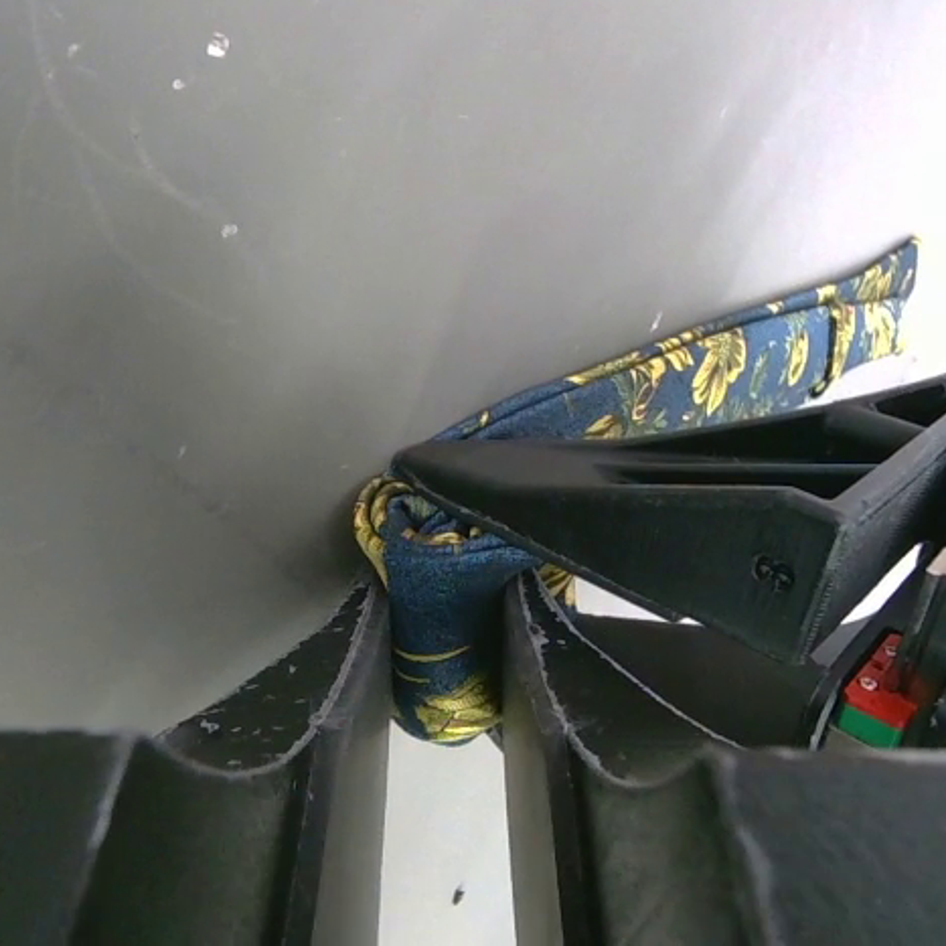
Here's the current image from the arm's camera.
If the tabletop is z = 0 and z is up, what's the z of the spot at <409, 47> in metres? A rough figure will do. about 0.00 meters
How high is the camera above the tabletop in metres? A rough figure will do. about 0.09 meters
